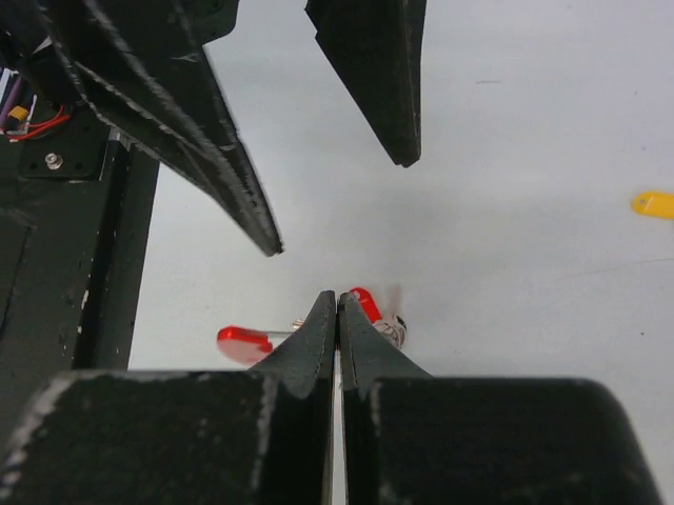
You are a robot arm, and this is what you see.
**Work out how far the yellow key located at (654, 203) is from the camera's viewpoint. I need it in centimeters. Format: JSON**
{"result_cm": 35}

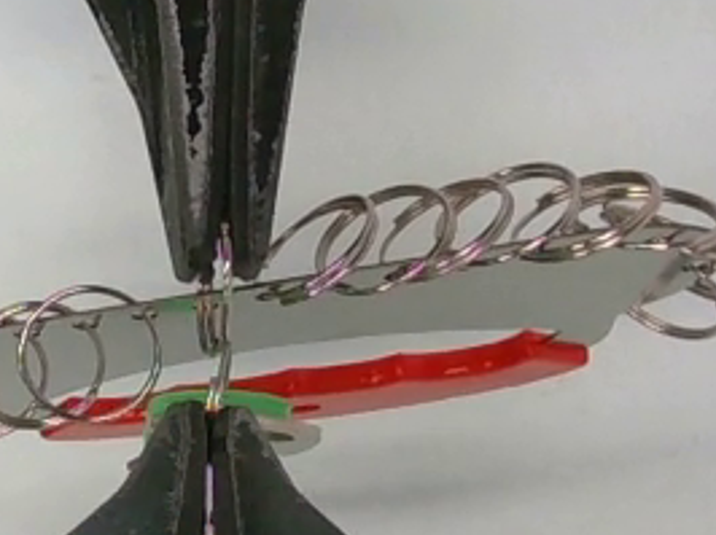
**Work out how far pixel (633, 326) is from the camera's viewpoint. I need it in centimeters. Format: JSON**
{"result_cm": 43}

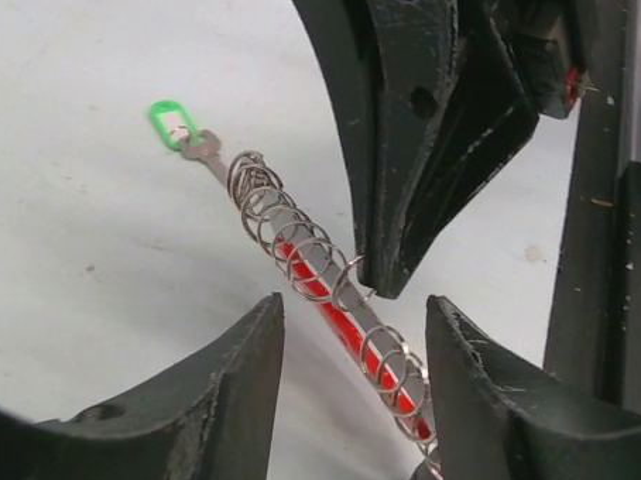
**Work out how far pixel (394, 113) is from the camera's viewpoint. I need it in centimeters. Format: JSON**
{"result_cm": 15}

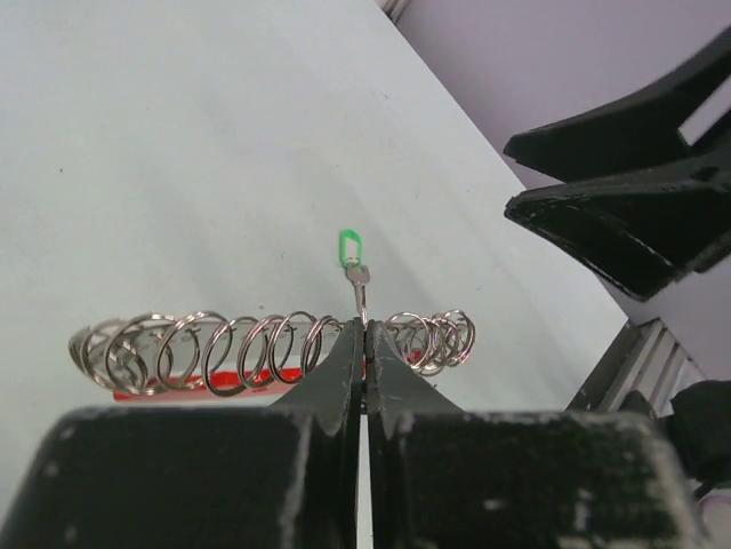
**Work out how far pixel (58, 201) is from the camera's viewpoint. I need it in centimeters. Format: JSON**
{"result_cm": 32}

